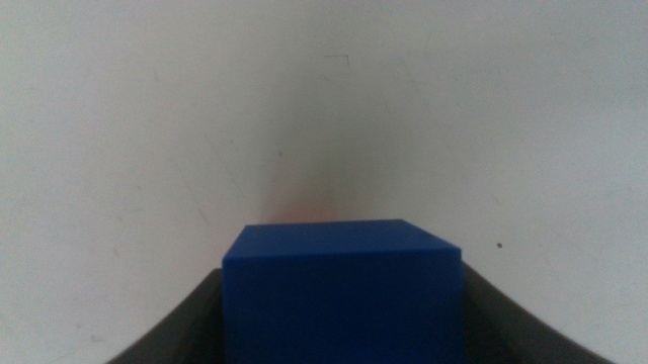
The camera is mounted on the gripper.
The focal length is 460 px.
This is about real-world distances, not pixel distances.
Distance between the spot at pixel [492, 345] and the spot at pixel [50, 90] please
=> 26.0 centimetres.
Which one is less deep in the scene, the spot at pixel [492, 345] or the spot at pixel [391, 32]?
=> The spot at pixel [492, 345].
Depth reading at the spot at pixel [321, 47]?
=> 26.8 centimetres.
